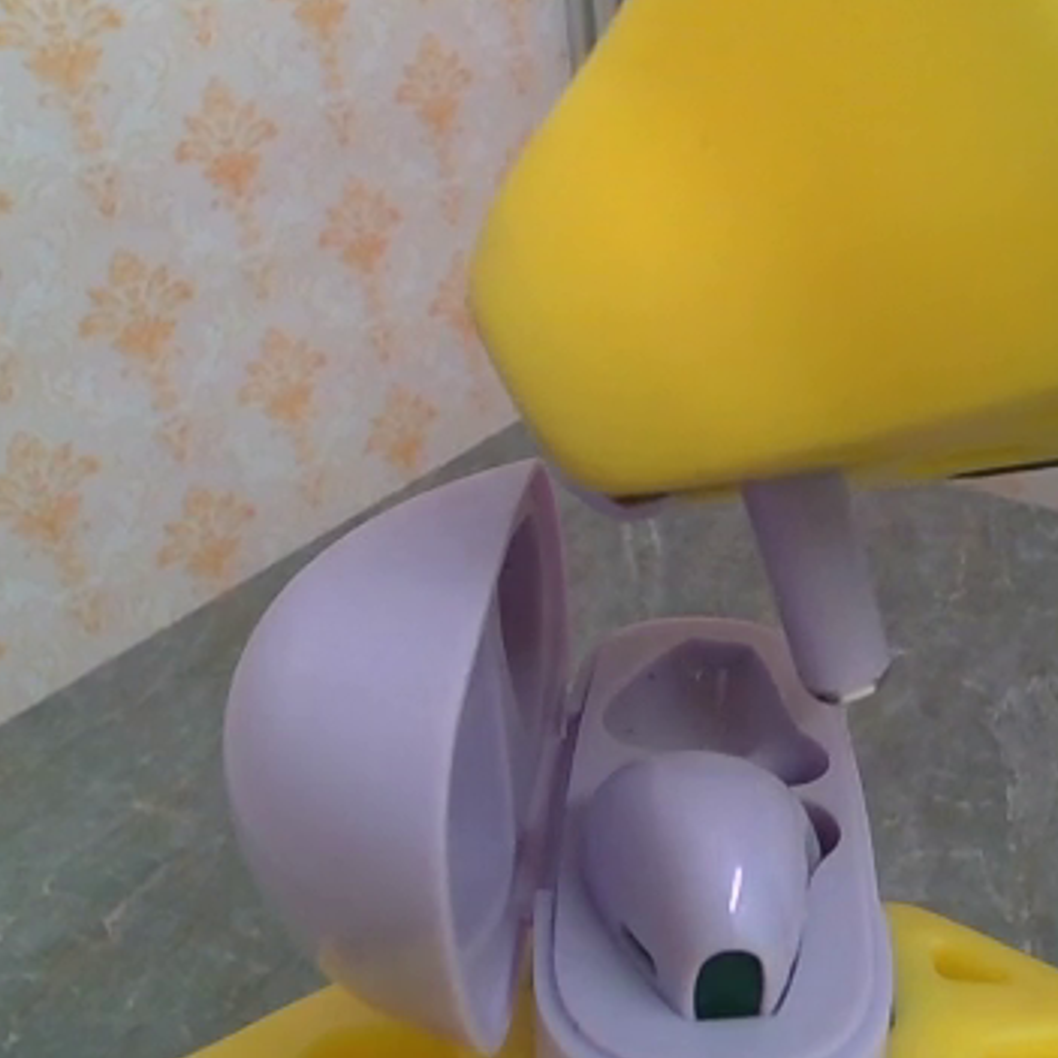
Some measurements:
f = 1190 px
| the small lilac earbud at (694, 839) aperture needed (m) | 0.013 |
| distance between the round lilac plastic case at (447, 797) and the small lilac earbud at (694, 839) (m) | 0.014 |
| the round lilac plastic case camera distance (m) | 0.063 |
